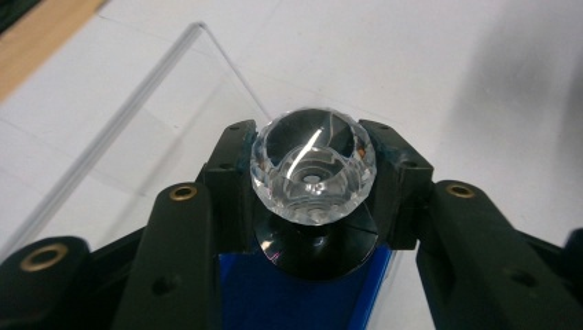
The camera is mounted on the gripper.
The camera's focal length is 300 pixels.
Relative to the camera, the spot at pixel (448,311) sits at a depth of 0.064 meters.
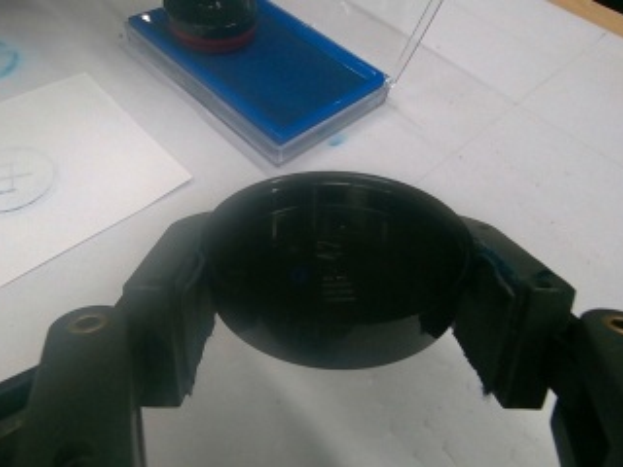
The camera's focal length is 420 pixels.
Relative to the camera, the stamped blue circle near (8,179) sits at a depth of 0.184 meters.
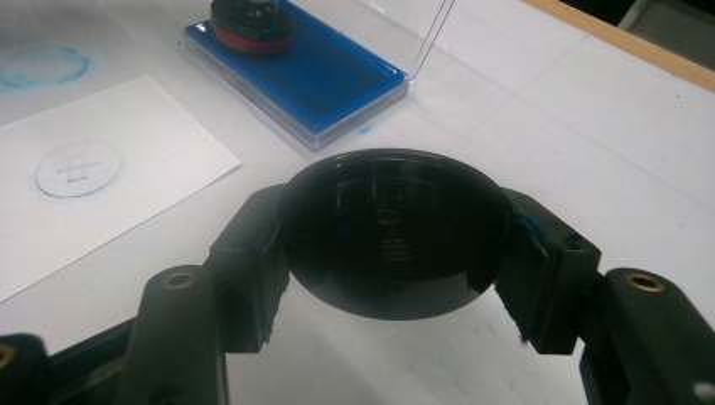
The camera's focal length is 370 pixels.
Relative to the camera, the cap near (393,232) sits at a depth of 0.086 meters.
